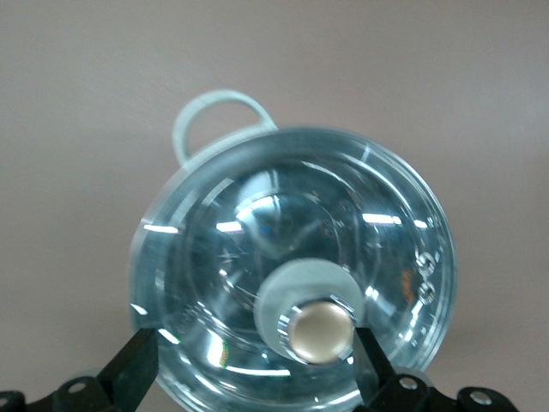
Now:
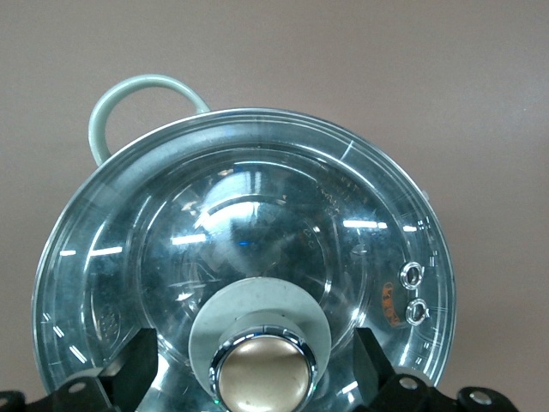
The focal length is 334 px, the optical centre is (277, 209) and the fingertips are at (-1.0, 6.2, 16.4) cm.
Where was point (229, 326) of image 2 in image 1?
[293, 294]
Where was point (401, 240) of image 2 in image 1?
[414, 234]
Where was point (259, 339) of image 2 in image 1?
[318, 304]
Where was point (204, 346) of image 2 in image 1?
[272, 308]
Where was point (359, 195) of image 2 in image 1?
[378, 194]
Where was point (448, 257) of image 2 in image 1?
[453, 251]
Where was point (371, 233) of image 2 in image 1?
[386, 227]
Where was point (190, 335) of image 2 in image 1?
[261, 300]
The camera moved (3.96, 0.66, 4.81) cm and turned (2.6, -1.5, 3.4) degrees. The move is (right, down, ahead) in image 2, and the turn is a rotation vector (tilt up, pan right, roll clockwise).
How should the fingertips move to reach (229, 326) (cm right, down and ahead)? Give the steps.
Same point in image 1: (293, 294)
Lens distortion: small
Without the rotation = (293, 294) rotated by (-2.6, 1.5, -3.4) degrees = (308, 309)
Parallax in x = 308 − 229 = 79 px
Pixels from centre = 308 − 277 = 31 px
Depth = (focal length × move right − pixels from centre × move ahead) ÷ parallax = (334 × 3.96 − 31 × 4.81) ÷ 79 = (1322.64 − 149.11) ÷ 79 = 1173.53 ÷ 79 = 14.9 cm
Right of the camera = (x − centre x) × depth ÷ focal length = (229 − 277) × 14.9 ÷ 334 = -2.1 cm
Down from the camera = (y − centre y) × depth ÷ focal length = (326 − 209) × 14.9 ÷ 334 = 5.2 cm
Offset = (right, down, depth) − fingertips = (-2.1, 5.2, 14.9) − (-1.0, 6.2, 16.4) = (-1.1, -1.0, -1.5) cm
Between the fingers? maybe
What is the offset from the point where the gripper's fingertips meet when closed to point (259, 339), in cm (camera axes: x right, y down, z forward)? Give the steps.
Same point in image 1: (318, 304)
Lens distortion: small
Without the rotation = (318, 304) rotated by (-2.6, 1.5, -3.4) degrees = (334, 318)
Parallax in x = 334 − 259 = 75 px
Pixels from centre = 334 − 277 = 57 px
Depth = (focal length × move right − pixels from centre × move ahead) ÷ parallax = (334 × 3.96 − 57 × 4.81) ÷ 75 = (1322.64 − 274.17) ÷ 75 = 1048.47 ÷ 75 = 14.0 cm
Right of the camera = (x − centre x) × depth ÷ focal length = (259 − 277) × 14.0 ÷ 334 = -0.8 cm
Down from the camera = (y − centre y) × depth ÷ focal length = (339 − 209) × 14.0 ÷ 334 = 5.4 cm
Offset = (right, down, depth) − fingertips = (-0.8, 5.4, 14.0) − (-1.0, 6.2, 16.4) = (0.2, -0.8, -2.4) cm
Between the fingers? yes
